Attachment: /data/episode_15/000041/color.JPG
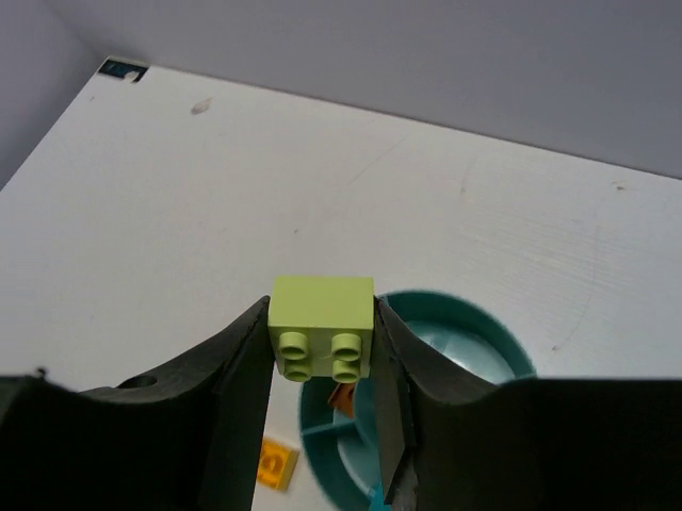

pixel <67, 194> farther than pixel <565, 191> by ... 20.8 cm.
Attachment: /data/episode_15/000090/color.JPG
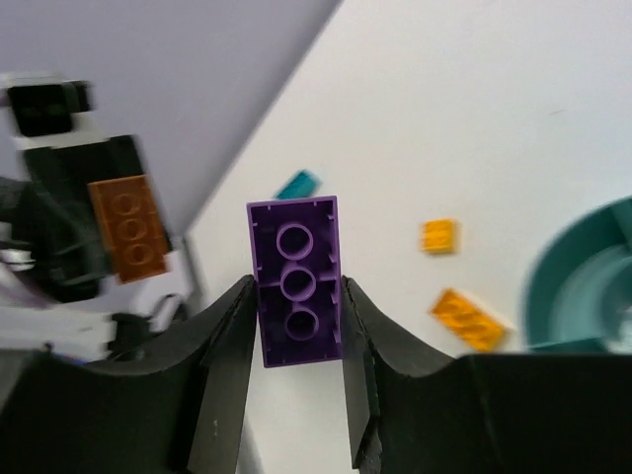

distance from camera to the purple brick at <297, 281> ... 14.6 cm.
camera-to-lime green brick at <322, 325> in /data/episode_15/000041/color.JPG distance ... 12.1 cm.
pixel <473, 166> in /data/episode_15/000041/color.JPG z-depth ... 41.4 cm.
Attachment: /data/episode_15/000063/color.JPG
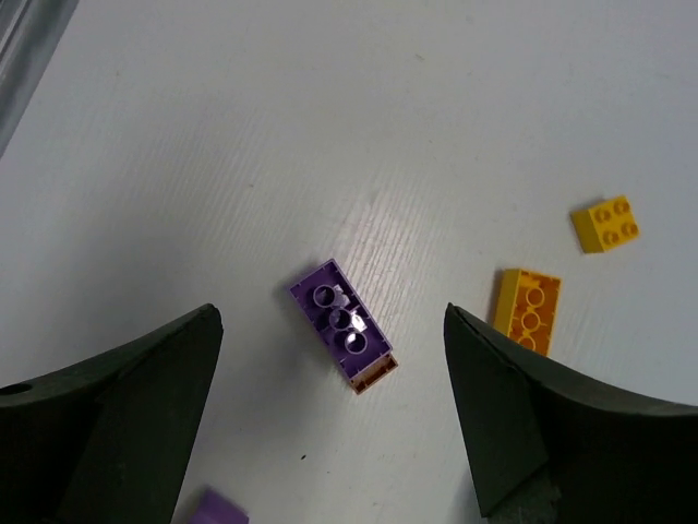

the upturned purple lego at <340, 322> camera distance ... 24.8 cm.
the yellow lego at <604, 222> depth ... 28.7 cm.
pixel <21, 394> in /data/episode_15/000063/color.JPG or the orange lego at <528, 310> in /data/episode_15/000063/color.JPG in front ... Pixel <21, 394> in /data/episode_15/000063/color.JPG.
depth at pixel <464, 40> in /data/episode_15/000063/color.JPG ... 29.8 cm.
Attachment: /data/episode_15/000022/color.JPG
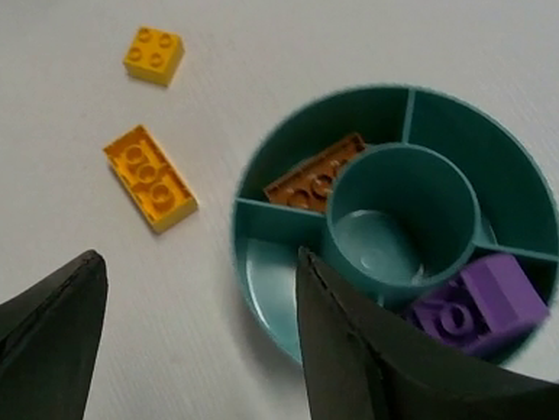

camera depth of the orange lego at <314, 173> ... 32.8 cm.
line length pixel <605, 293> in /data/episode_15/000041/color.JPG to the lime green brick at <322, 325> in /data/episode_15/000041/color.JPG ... 30.5 cm.
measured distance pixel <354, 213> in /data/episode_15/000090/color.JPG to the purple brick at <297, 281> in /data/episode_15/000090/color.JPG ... 37.9 cm.
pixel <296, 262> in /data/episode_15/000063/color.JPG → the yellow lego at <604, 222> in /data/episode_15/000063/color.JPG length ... 20.9 cm.
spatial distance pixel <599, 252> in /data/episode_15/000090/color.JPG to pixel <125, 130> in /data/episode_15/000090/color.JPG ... 76.3 cm.
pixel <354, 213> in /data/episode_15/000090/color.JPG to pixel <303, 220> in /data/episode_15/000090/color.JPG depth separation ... 37.6 cm.
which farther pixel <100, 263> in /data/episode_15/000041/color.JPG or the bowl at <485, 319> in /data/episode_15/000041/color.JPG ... Pixel <100, 263> in /data/episode_15/000041/color.JPG.
